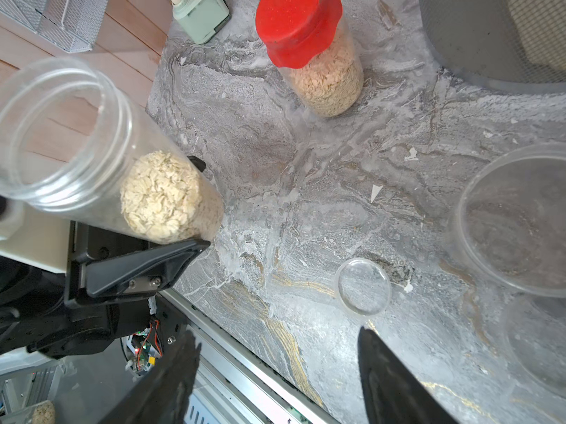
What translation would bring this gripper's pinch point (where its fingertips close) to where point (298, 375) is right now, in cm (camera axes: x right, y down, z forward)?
(1.8, 12.4, 17.6)

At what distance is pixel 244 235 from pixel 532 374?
30.3cm

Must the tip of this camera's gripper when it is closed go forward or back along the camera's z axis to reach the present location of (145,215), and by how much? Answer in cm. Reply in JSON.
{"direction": "forward", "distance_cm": 3.0}

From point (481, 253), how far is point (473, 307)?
0.04m

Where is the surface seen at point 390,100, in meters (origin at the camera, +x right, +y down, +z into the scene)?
(0.120, -0.117, 0.267)

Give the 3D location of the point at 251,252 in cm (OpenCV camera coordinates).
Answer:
(-4.5, 5.3, 33.2)

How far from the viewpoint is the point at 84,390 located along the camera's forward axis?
495 millimetres

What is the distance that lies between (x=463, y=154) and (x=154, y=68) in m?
0.71

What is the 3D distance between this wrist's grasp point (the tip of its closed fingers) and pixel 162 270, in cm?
12.1

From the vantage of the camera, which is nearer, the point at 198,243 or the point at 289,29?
the point at 198,243

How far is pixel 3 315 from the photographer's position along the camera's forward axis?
0.653ft

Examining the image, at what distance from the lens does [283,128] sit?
13.25 inches

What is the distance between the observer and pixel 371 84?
0.919 feet

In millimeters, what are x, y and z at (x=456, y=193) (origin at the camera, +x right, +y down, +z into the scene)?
(161, -16, 223)

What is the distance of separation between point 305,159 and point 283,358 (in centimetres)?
23.0

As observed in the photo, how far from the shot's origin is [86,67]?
9.5 cm

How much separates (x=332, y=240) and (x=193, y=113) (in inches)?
14.04

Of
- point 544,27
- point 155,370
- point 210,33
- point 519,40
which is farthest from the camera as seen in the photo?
point 210,33

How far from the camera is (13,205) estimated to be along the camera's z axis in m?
0.12

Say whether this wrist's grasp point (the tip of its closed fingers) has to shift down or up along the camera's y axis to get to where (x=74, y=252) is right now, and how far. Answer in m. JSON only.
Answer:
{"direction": "up", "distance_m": 0.023}

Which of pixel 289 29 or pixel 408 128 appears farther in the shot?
pixel 408 128

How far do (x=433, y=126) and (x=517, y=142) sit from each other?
0.07 meters

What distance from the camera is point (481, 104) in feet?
0.73

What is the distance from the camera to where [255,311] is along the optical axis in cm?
31.4

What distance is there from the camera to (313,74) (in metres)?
0.22

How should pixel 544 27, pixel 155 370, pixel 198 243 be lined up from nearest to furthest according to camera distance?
pixel 155 370, pixel 198 243, pixel 544 27

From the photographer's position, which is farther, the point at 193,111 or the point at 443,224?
the point at 193,111
